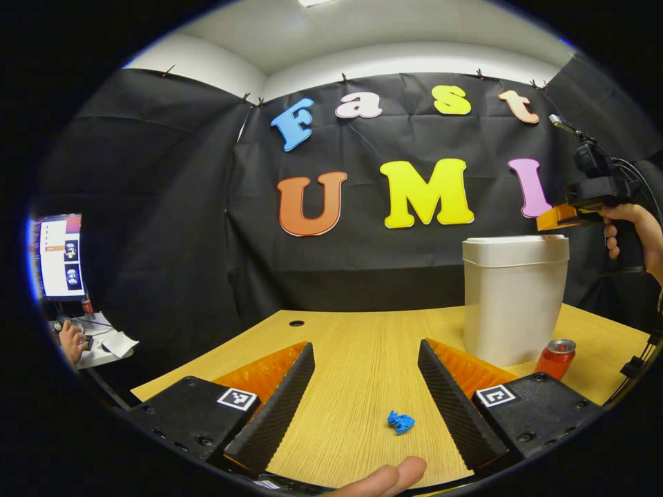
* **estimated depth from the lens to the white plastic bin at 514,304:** 25.3 centimeters
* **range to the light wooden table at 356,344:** 47.8 centimeters
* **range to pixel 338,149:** 82.9 centimeters
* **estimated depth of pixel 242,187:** 88.5 centimeters
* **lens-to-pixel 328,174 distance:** 82.6 centimeters
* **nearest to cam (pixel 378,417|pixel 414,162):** pixel 378,417
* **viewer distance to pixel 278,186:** 85.6 centimeters
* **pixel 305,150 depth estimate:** 85.5 centimeters
